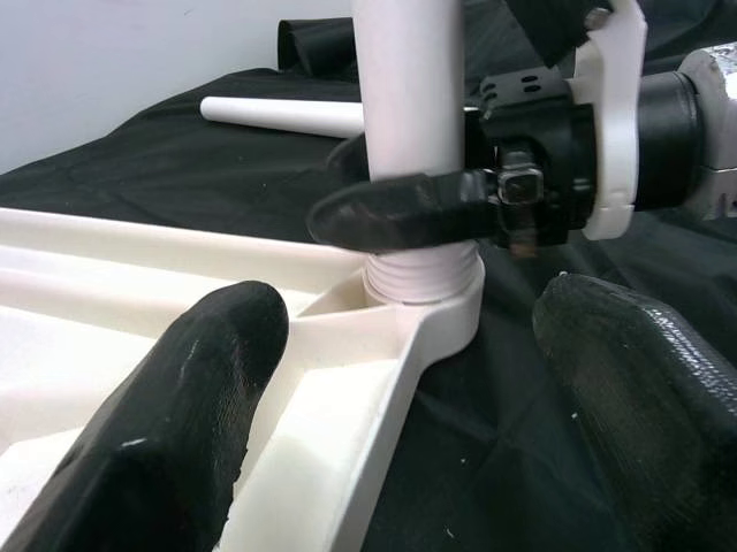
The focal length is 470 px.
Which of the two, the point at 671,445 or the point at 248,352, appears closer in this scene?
the point at 671,445

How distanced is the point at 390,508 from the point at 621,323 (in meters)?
0.121

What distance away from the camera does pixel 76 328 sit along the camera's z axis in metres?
0.224

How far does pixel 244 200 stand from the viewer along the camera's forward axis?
341 millimetres

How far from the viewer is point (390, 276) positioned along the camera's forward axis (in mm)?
185

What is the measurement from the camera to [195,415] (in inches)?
2.39

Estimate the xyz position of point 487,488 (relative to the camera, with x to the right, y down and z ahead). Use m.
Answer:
(0.041, 0.077, 0.168)

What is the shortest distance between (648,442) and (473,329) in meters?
0.143

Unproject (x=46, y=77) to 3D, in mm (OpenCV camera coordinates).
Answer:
(-296, -178, 419)

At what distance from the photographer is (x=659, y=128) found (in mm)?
144

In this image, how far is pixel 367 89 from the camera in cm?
16.1

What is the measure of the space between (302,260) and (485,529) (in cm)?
13.1

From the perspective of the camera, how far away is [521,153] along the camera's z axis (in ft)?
0.495

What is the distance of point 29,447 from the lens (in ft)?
0.588

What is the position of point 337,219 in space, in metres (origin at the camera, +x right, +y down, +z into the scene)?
(-0.013, -0.020, 0.165)

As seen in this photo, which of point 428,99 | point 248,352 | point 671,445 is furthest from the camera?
point 428,99

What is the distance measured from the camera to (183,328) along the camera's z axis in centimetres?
7.2

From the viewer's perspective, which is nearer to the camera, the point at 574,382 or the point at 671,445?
the point at 671,445

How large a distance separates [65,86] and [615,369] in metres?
0.521

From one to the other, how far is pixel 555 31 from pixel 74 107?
1.550 ft

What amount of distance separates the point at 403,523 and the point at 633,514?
0.347 feet

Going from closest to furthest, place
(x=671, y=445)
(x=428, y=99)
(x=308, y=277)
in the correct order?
(x=671, y=445) → (x=428, y=99) → (x=308, y=277)

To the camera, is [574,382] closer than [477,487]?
Yes
